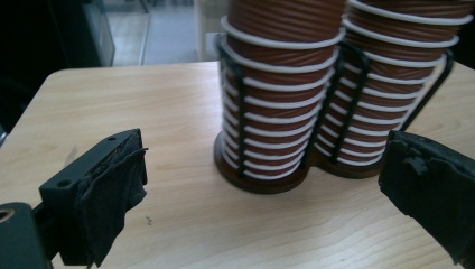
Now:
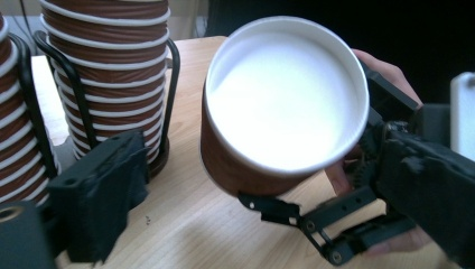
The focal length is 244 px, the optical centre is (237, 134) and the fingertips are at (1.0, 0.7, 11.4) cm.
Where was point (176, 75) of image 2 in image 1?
[440, 82]
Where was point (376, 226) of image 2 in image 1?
out of view
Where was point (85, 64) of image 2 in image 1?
[380, 59]
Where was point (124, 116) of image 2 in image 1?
[384, 111]
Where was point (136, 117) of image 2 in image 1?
[391, 114]
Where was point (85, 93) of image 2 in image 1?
[364, 86]
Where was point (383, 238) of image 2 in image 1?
out of view
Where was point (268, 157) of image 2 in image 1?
out of view
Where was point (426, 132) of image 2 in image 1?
out of view
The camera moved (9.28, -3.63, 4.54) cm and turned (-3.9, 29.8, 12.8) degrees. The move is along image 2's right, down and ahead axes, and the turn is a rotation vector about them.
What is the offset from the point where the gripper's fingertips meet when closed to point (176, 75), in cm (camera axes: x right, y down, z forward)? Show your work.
In image 1: (440, 82)
Lens distortion: small
Without the rotation = (440, 82) rotated by (3.9, -29.8, -12.8) degrees = (269, 54)
Disparity in x = 269 − 176 = 93 px
Pixels from centre = 269 − 237 = 32 px
Depth = (focal length × move right − pixels from centre × move ahead) ÷ disparity = (244 × 9.28 − 32 × 4.54) ÷ 93 = (2264.32 − 145.28) ÷ 93 = 2119.04 ÷ 93 = 22.8 cm
Right of the camera = (x − centre x) × depth ÷ focal length = (176 − 237) × 22.8 ÷ 244 = -5.7 cm
Down from the camera = (y − centre y) × depth ÷ focal length = (75 − 134) × 22.8 ÷ 244 = -5.5 cm
Offset = (right, down, depth) − fingertips = (-5.7, -5.5, 22.8) − (1.0, 0.7, 11.4) = (-6.7, -6.2, 11.4) cm
Would the fingertips close on that exact spot? no
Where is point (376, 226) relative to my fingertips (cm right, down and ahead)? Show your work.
In image 1: out of view, so can't triangulate
Depth ≈ 14.2 cm
Right of the camera = (x − centre x) × depth ÷ focal length = (376 − 237) × 14.2 ÷ 244 = 8.1 cm
Down from the camera = (y − centre y) × depth ÷ focal length = (226 − 134) × 14.2 ÷ 244 = 5.4 cm
Offset = (right, down, depth) − fingertips = (8.1, 5.4, 14.2) − (1.0, 0.7, 11.4) = (7.1, 4.7, 2.8) cm
Would the fingertips close on that exact spot? no
